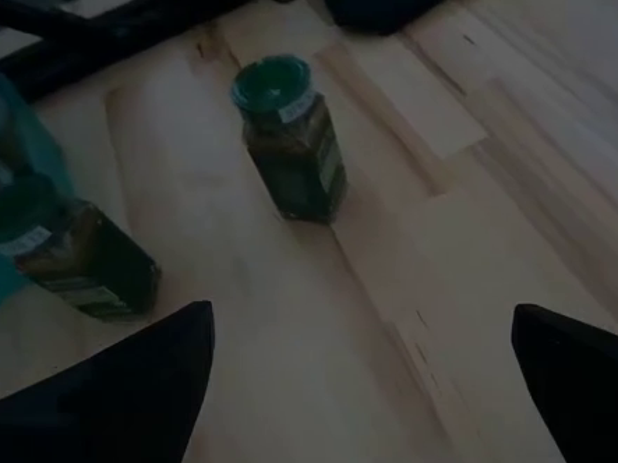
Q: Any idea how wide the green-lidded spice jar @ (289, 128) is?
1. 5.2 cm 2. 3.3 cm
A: 1
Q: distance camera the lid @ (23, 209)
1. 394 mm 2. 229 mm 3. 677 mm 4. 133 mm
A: 2
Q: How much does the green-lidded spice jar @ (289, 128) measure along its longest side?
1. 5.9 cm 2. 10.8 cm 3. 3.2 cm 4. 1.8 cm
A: 2
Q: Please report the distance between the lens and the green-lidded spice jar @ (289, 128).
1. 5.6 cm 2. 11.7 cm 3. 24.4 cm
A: 3
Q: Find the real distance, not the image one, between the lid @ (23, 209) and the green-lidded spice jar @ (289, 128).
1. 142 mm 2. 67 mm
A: 1
